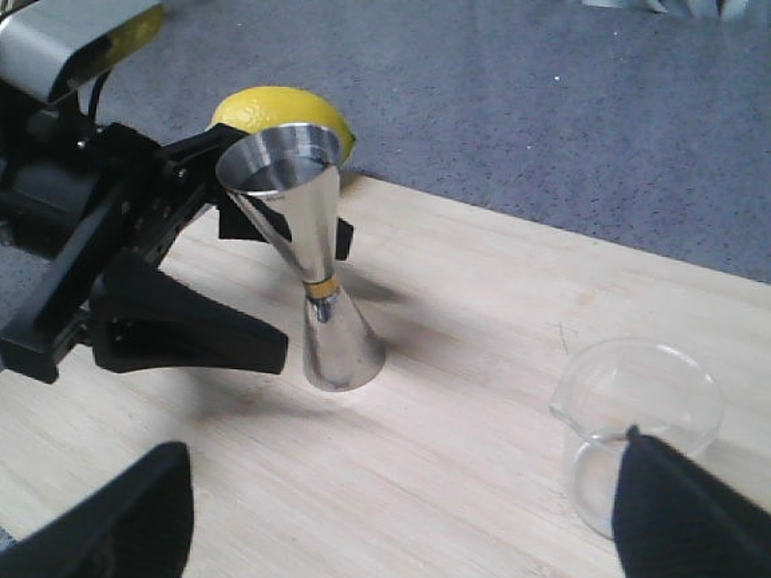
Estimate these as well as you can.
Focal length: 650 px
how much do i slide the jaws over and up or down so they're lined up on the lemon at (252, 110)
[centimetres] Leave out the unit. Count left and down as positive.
(9.0, -4.3)

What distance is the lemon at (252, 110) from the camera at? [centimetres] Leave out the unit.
38.4

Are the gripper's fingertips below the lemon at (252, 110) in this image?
yes

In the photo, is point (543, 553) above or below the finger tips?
below

